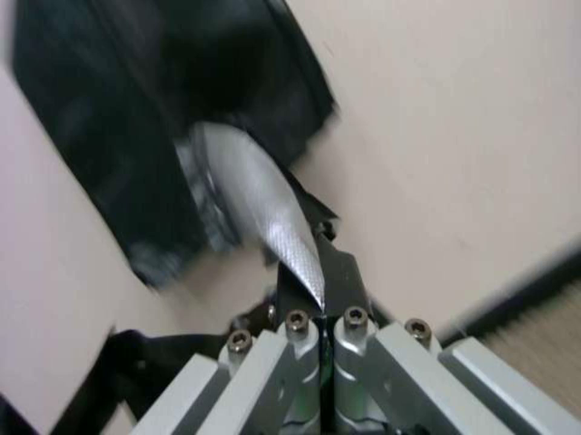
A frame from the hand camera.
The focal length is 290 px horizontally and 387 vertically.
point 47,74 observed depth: 12.9 inches
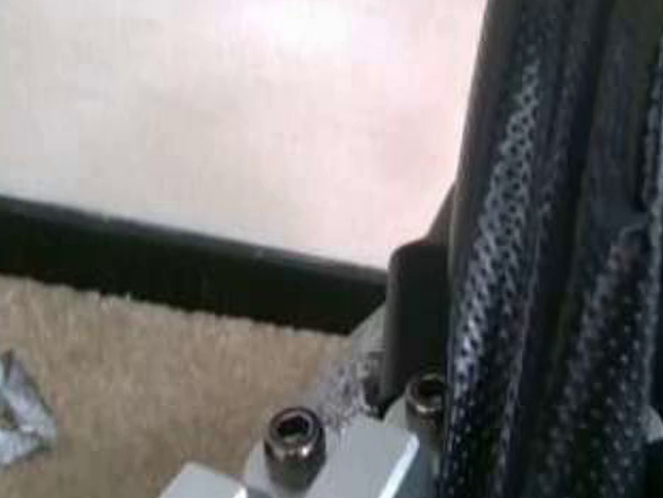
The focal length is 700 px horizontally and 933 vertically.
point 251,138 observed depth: 17.7 inches
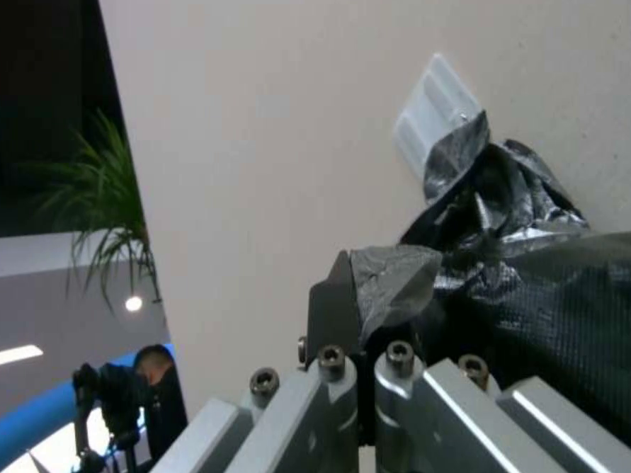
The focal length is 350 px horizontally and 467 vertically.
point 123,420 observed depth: 39.5 inches
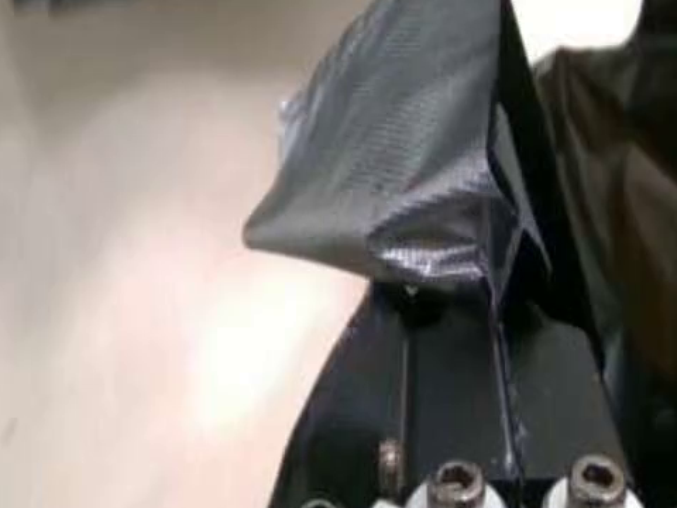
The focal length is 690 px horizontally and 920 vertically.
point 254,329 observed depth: 18.8 inches
